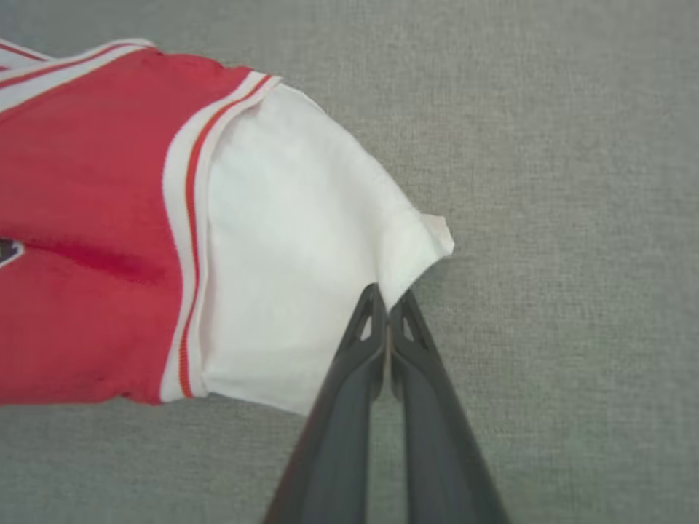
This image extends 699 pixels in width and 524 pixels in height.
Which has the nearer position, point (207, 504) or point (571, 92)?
point (207, 504)

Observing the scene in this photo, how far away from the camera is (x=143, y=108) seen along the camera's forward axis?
180 mm

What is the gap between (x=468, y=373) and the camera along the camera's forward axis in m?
0.132

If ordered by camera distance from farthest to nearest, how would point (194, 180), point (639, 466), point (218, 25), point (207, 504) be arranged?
point (218, 25) > point (194, 180) > point (207, 504) > point (639, 466)

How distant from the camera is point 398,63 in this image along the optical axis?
0.174m

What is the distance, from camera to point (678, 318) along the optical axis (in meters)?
0.125

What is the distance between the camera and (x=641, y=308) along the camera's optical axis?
5.04 inches

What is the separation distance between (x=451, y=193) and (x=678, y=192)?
96mm

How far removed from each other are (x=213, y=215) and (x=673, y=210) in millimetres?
193

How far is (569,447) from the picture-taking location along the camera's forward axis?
4.74 inches

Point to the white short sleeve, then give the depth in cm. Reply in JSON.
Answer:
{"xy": [301, 240], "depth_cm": 14.4}

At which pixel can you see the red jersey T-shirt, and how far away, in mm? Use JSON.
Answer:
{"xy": [54, 219], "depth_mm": 164}

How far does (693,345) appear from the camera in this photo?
0.122 m

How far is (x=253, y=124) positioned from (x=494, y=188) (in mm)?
111

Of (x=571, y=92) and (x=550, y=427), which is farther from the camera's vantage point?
(x=571, y=92)

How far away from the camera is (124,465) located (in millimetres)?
146

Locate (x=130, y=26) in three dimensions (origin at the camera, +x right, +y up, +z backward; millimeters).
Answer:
(-126, 135, -207)

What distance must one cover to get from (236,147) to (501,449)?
16.1 centimetres

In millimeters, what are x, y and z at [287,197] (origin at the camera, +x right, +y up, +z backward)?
(-26, 27, -150)
